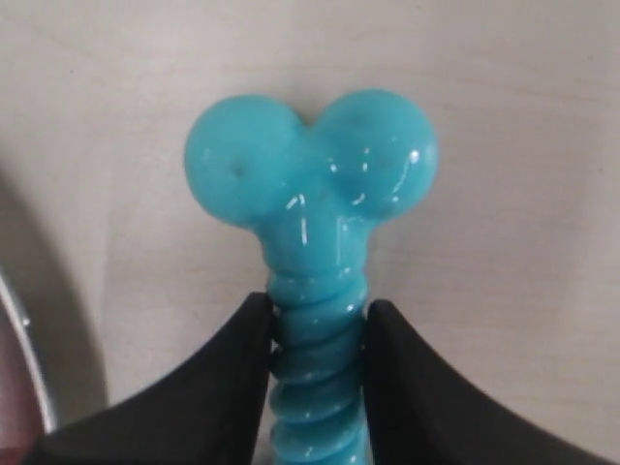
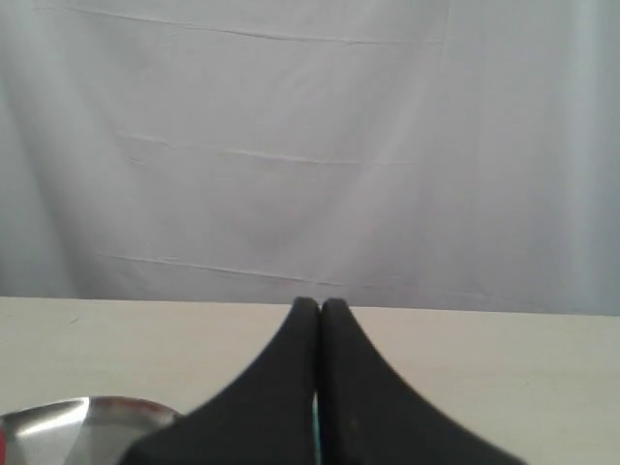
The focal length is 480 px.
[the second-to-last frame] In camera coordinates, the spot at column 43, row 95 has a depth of 0.124 m.
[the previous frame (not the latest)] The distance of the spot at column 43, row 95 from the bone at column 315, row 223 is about 0.079 m.
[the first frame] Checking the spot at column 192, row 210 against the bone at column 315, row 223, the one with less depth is the bone at column 315, row 223.
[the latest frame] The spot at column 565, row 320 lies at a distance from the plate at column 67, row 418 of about 0.623 m.
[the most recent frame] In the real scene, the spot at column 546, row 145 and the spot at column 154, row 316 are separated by 0.731 m, point to point.
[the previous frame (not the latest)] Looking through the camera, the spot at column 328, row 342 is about 0.111 m away.
